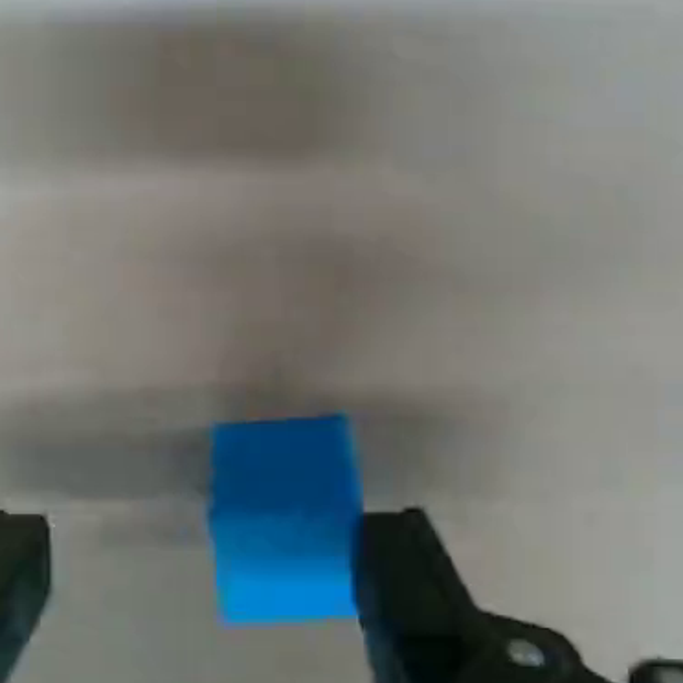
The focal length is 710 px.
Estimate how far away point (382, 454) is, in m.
0.192
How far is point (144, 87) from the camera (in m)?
0.153
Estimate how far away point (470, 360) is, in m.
0.181
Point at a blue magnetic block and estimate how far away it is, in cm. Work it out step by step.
Location: (285, 503)
Opposite edges: (278, 421), (294, 621)
Apparent size = sqrt((294 - 278)^2 + (621 - 421)^2) = 201 px
Real size: about 4.7 cm
Distance = focal length * real size / apparent size = 710 * 4.7 / 201 = 16.6 cm
